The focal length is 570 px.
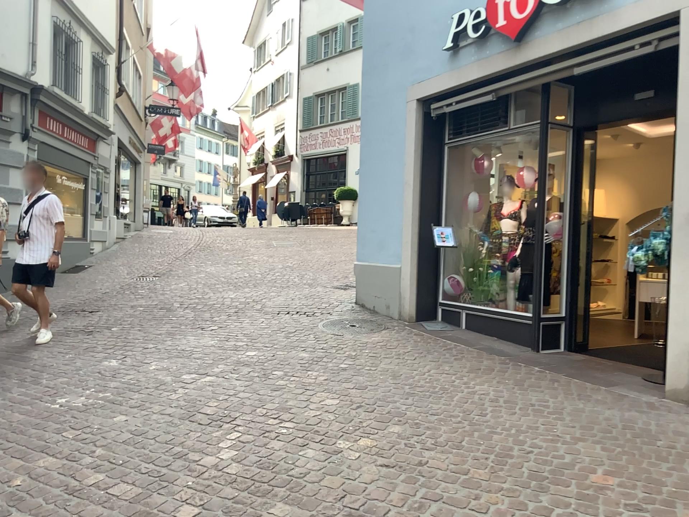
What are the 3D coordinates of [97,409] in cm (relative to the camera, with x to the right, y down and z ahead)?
(-165, 103, 391)

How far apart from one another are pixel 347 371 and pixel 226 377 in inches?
38.2

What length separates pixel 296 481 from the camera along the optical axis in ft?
9.04

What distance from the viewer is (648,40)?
4145 mm

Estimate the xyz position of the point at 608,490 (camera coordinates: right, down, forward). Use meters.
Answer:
(1.22, 1.05, 2.59)

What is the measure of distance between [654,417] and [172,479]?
2869 mm

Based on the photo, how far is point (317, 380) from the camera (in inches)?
175

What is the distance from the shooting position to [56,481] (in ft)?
9.36

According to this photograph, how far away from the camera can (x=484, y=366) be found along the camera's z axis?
4855 millimetres

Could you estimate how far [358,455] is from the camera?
3.04 metres

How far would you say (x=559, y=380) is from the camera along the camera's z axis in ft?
14.6

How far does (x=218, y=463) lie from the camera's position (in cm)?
300

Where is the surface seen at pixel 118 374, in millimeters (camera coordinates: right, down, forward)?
(-1825, 956, 4738)

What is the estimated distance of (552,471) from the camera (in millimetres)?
2799
